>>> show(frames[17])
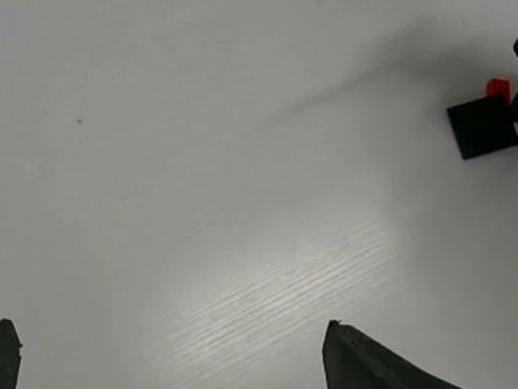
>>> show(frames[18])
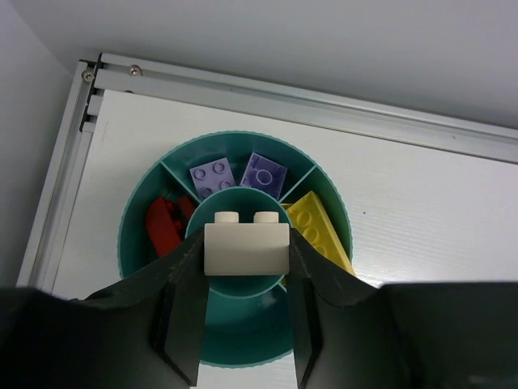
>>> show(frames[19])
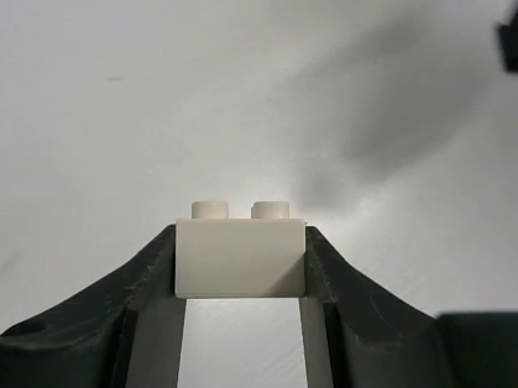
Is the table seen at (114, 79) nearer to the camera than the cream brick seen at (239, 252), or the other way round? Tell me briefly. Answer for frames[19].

Looks like the cream brick.

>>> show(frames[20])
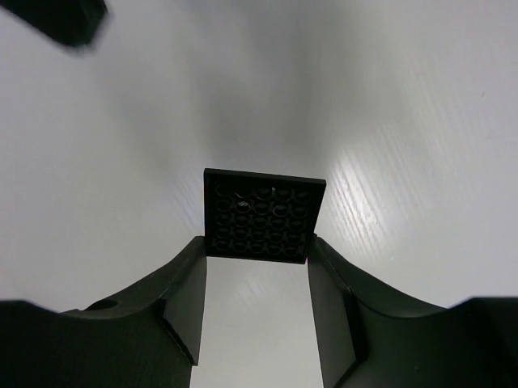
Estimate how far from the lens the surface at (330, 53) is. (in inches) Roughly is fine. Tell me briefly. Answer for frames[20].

Somewhere near 8 in.

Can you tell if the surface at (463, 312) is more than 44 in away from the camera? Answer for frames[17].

no

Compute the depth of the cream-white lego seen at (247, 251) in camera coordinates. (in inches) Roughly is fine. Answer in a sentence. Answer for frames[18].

It's roughly 5 in from the lens.

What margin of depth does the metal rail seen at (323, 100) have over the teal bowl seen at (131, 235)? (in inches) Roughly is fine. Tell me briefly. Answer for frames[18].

About 5 in further away.

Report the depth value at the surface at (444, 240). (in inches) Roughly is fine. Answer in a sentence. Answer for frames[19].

Its depth is about 14 in.

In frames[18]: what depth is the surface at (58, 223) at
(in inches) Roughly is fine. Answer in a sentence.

The surface at (58, 223) sits about 12 in away.

